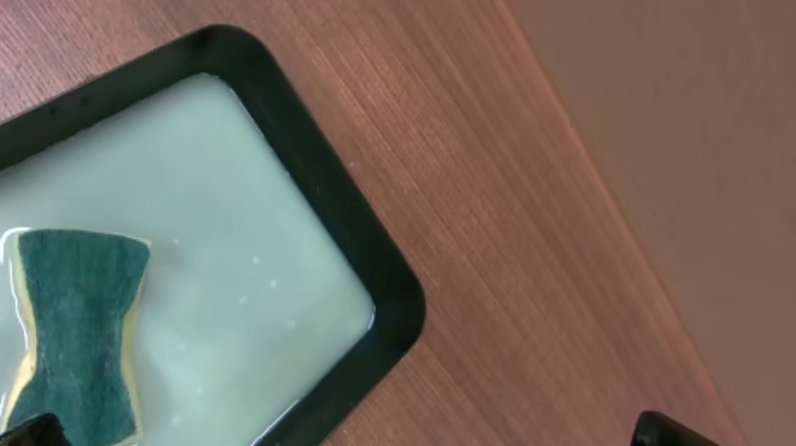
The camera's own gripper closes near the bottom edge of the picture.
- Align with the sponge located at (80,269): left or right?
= left
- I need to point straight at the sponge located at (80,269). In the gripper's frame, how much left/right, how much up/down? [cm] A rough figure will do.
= 11 left, 3 down
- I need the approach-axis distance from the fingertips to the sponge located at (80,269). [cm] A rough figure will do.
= 12
